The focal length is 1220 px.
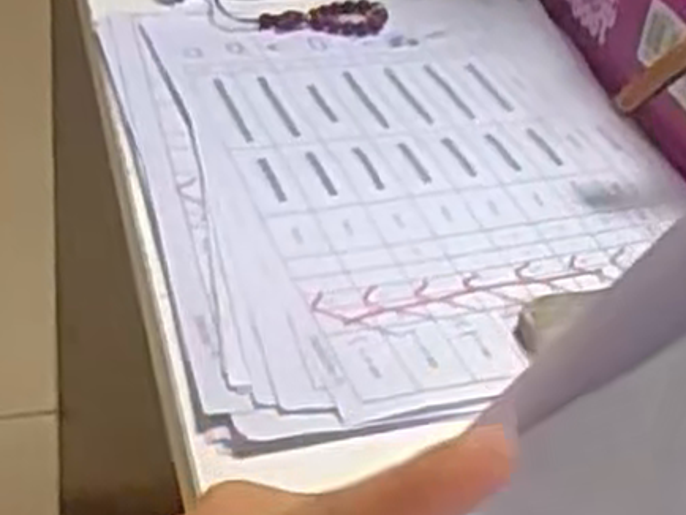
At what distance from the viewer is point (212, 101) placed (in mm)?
572

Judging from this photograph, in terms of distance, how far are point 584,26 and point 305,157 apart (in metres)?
0.195

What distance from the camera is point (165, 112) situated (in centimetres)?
56.1

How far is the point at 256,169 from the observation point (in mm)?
538

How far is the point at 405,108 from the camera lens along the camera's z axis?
1.964 feet

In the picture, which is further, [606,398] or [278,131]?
[278,131]

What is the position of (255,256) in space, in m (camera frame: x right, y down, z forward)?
(-0.035, -0.001, 0.490)

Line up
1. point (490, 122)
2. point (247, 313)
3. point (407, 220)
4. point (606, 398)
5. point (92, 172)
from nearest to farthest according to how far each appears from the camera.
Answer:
point (606, 398)
point (247, 313)
point (407, 220)
point (490, 122)
point (92, 172)

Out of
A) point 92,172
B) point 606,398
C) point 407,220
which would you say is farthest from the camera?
point 92,172

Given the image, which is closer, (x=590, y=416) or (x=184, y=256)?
(x=590, y=416)

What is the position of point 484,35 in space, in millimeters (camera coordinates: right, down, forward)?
(78, -122, 662)

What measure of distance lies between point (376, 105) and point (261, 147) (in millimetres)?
76

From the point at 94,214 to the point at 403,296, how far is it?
57.4 centimetres

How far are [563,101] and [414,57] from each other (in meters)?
0.084

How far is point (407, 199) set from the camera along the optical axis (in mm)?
529

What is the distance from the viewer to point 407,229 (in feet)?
1.691

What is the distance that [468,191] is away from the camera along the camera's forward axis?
21.32 inches

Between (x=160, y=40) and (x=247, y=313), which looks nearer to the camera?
(x=247, y=313)

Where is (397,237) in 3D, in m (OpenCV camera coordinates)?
(0.023, -0.009, 0.511)

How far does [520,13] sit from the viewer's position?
0.682m

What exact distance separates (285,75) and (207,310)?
0.182 m

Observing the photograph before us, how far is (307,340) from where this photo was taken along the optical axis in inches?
17.77

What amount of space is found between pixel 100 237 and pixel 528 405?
83.0 centimetres
